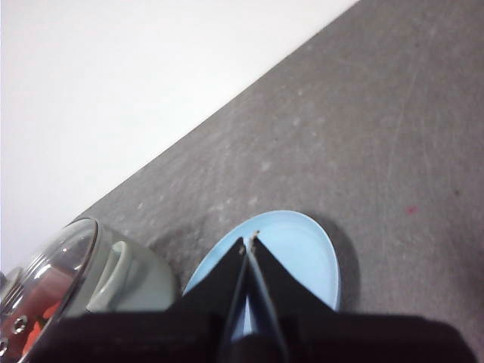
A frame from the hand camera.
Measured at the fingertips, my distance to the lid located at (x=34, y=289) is 17.6in.
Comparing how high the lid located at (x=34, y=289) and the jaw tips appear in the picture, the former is lower.
